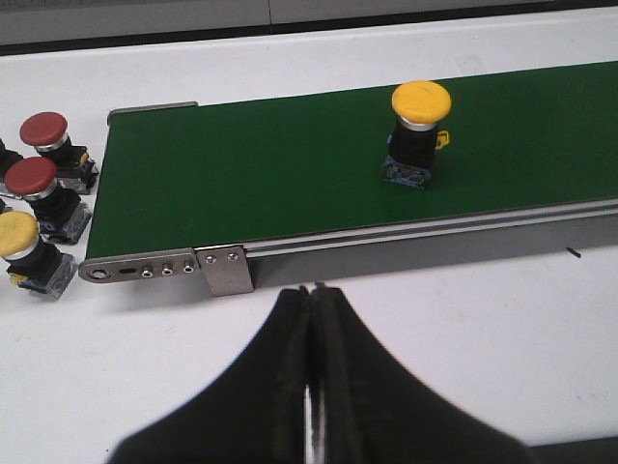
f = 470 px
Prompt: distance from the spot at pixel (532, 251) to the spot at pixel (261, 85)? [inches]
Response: Close to 13.1 inches.

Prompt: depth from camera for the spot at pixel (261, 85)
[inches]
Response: It's roughly 21.4 inches from the lens.

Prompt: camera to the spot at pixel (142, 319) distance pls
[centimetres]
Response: The spot at pixel (142, 319) sits about 37.8 centimetres away.

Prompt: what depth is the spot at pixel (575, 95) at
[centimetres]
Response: It's roughly 41.6 centimetres from the lens.

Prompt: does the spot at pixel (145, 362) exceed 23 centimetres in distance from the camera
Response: Yep.

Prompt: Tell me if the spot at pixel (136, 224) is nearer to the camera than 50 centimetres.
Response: Yep.

